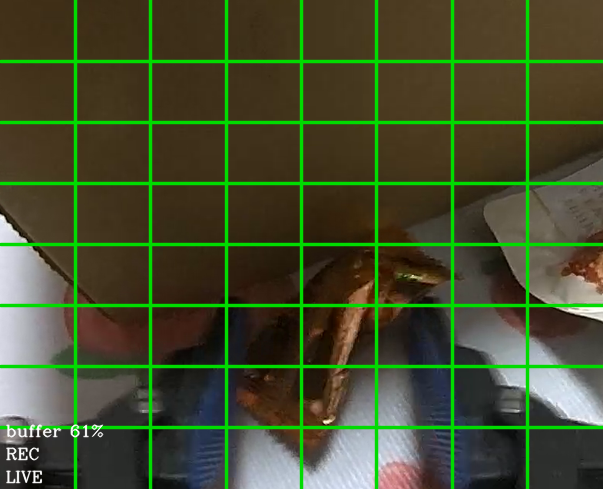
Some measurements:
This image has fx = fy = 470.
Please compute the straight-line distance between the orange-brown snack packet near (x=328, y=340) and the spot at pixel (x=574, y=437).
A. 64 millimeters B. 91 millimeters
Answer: A. 64 millimeters
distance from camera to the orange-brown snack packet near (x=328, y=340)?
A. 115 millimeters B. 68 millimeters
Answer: A. 115 millimeters
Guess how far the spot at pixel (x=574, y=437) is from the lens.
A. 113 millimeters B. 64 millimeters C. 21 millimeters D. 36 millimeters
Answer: B. 64 millimeters
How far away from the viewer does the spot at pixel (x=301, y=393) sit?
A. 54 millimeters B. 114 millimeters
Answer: B. 114 millimeters
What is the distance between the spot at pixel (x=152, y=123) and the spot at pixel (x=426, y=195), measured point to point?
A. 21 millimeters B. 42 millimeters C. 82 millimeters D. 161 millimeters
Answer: C. 82 millimeters
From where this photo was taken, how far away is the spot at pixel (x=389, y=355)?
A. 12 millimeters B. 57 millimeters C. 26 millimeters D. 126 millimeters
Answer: D. 126 millimeters
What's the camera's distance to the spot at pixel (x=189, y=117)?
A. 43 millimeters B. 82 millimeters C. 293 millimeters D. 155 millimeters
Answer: B. 82 millimeters
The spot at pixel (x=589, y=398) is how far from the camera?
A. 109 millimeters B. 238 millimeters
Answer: A. 109 millimeters
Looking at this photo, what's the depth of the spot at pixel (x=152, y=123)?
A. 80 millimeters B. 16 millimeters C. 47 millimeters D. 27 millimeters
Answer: A. 80 millimeters
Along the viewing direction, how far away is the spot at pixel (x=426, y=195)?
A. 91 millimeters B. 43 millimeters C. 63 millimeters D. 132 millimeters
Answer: D. 132 millimeters
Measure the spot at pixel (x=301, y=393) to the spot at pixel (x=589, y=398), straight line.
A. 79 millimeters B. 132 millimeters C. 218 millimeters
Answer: A. 79 millimeters
